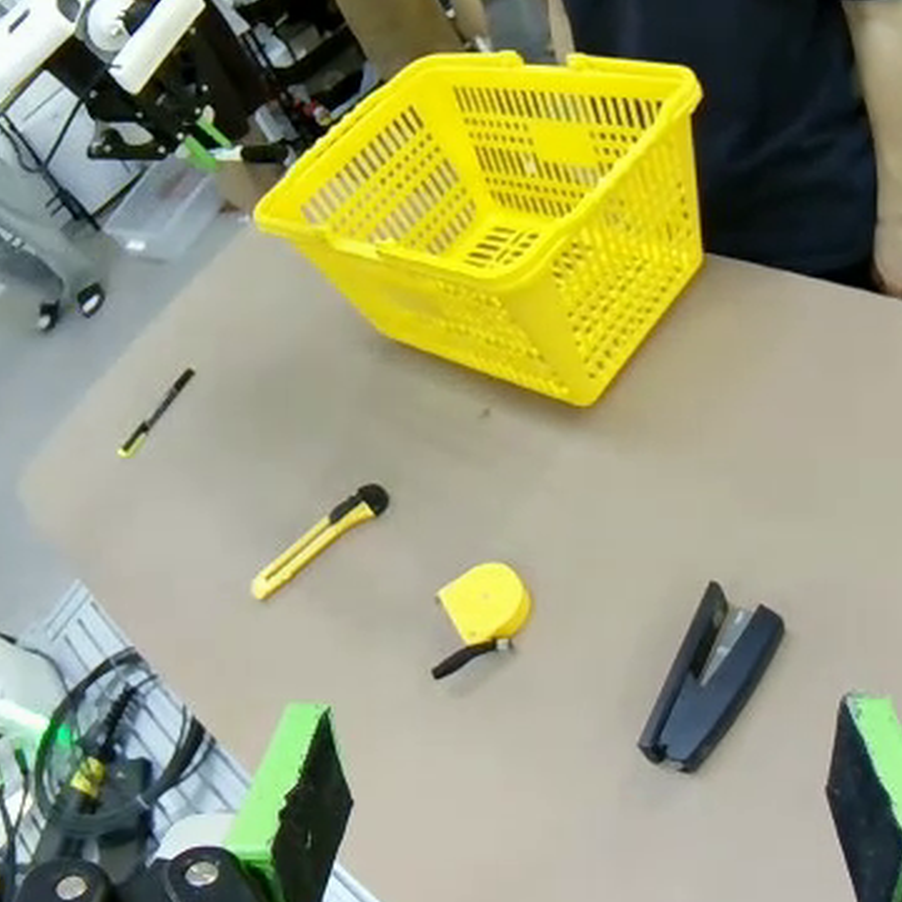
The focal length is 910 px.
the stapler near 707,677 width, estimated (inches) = 2.0
